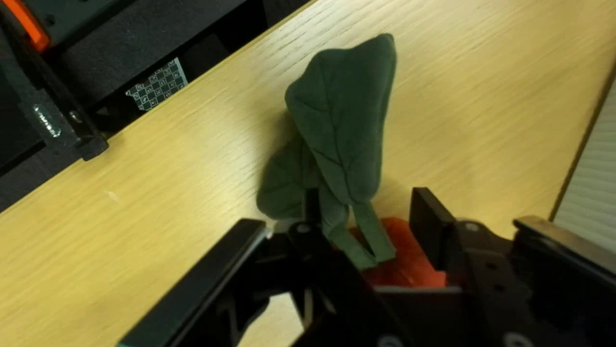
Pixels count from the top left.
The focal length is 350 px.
[request] By what amount is the spot at pixel (61, 171) deeper than the spot at pixel (179, 303)?
Options: 0.090 m | 0.149 m | 0.246 m
[reply] 0.149 m
[request] Need depth of the spot at pixel (496, 75) from the camera.
Options: 0.393 m | 0.233 m | 0.082 m | 0.138 m
[reply] 0.233 m
[request] How much distance separates the camera from the spot at pixel (435, 71)?
Options: 0.113 m | 0.232 m
[reply] 0.232 m
[request] Say the depth of the spot at pixel (42, 53).
Options: 0.214 m | 0.109 m
[reply] 0.214 m
[request] Estimate depth: the spot at pixel (178, 202).
Options: 0.081 m | 0.406 m | 0.139 m | 0.238 m
[reply] 0.238 m
[request] How much distance lies between the spot at pixel (179, 303) and the spot at pixel (472, 128), point to point?
Options: 0.933 m | 0.217 m | 1.934 m | 0.450 m
[reply] 0.217 m
